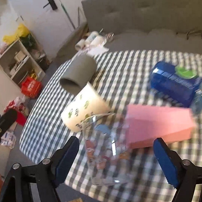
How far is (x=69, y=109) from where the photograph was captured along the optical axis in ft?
0.677

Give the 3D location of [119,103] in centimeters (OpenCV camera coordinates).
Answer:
(3.9, 0.4, 24.1)

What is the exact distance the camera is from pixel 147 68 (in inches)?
10.60

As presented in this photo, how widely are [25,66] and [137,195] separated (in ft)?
6.789

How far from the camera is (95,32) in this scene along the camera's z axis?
964mm

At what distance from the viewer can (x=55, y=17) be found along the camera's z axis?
113.3cm

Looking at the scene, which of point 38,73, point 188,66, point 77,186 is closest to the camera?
point 77,186

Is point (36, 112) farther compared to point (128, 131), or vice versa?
point (36, 112)

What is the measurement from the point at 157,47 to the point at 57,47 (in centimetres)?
151.0

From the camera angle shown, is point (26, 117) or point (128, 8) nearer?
point (128, 8)

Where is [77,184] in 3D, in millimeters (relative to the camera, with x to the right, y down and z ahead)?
(-49, 152, 170)

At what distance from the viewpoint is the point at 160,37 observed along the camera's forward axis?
0.691m

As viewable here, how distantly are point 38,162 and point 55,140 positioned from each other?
0.080 m

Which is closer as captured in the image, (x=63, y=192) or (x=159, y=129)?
(x=159, y=129)

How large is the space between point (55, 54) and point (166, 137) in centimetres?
95.0

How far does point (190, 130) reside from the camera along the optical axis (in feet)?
0.395

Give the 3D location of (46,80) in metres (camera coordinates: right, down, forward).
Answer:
(-0.845, -0.313, 1.616)

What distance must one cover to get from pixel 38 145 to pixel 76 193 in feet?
1.923

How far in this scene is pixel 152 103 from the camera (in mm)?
211

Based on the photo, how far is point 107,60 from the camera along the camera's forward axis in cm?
35.6

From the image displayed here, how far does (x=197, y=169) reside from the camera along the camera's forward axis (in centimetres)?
5.0

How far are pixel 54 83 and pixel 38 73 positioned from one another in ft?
5.292

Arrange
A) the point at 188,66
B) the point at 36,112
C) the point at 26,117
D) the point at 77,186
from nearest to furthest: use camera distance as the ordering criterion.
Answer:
the point at 77,186 → the point at 188,66 → the point at 36,112 → the point at 26,117
